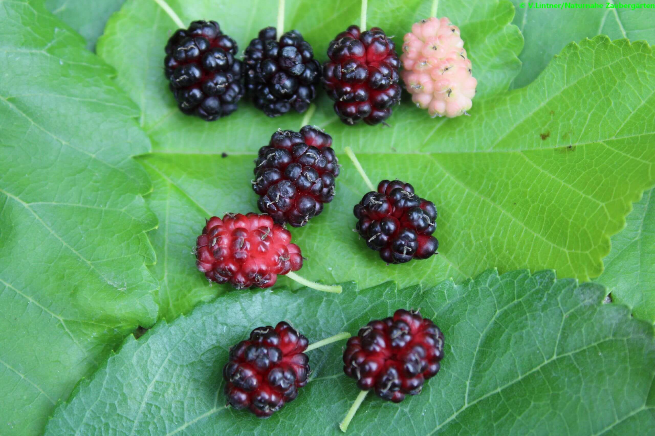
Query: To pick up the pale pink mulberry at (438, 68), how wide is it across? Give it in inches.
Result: 0.5 in
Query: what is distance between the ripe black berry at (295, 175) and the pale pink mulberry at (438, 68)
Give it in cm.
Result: 3.5 cm
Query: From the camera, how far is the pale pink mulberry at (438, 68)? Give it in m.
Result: 0.147 m
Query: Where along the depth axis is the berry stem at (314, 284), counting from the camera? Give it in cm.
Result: 14.5 cm
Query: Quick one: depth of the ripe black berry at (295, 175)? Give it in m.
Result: 0.140 m
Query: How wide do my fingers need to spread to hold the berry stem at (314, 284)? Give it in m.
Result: 0.001 m
